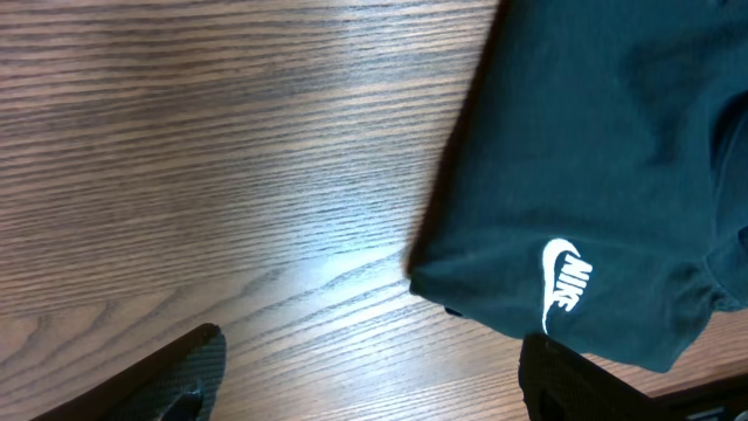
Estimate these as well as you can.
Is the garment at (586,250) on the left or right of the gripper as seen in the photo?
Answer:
Going by the photo, right.
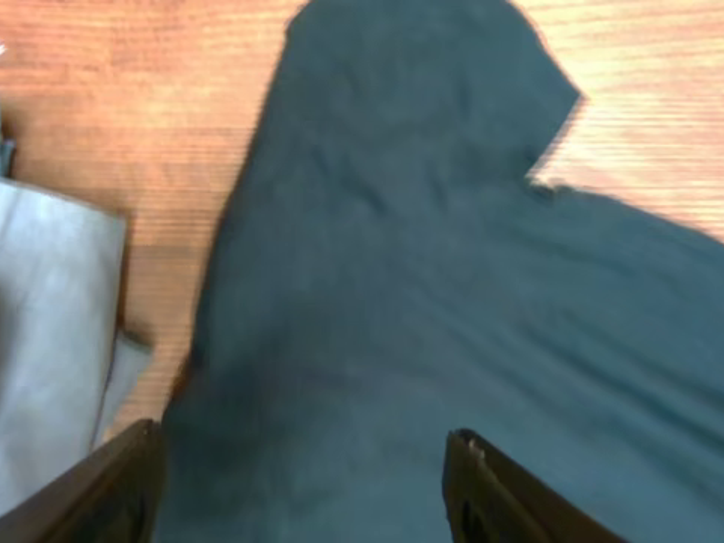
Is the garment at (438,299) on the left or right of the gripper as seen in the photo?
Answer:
Going by the photo, right.
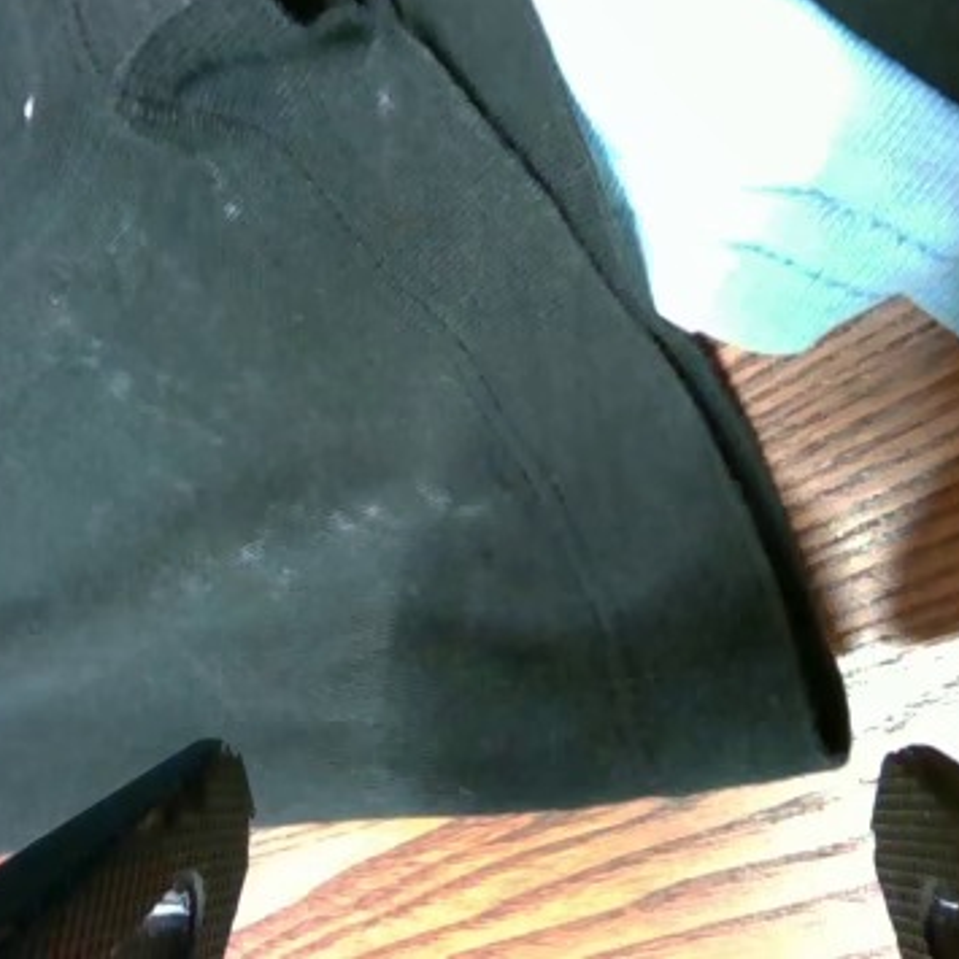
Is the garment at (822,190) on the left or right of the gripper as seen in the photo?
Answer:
Going by the photo, right.
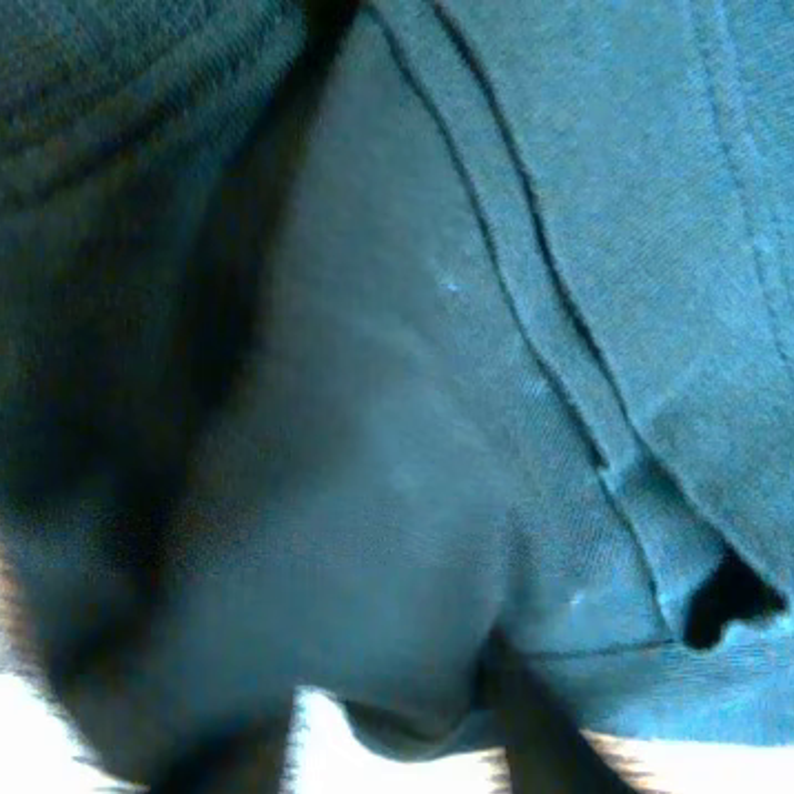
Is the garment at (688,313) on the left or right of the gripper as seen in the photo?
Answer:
Going by the photo, right.
